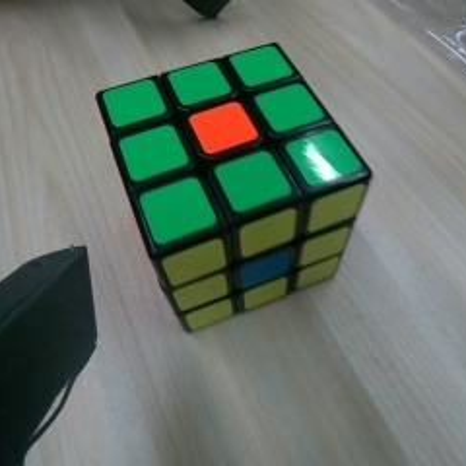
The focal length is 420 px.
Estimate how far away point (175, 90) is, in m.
0.116
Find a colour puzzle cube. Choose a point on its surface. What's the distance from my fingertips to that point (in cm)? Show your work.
Where the fingertips would meet: at (285, 257), depth ≈ 11.2 cm
Colour puzzle cube: at (245, 169), depth ≈ 10.2 cm
Forward = object depth − fingertip depth = 10.2 − 11.2 = -1.0 cm
Right of the fingertips ≈ -1.0 cm
Down from the fingertips ≈ -2.2 cm
Distance = √(forward² + right² + down²) = √((-1.0)² + (-1.0)² + (-2.2)²) = 2.6 cm
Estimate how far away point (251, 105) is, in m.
0.113
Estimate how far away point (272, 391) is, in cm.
12.9
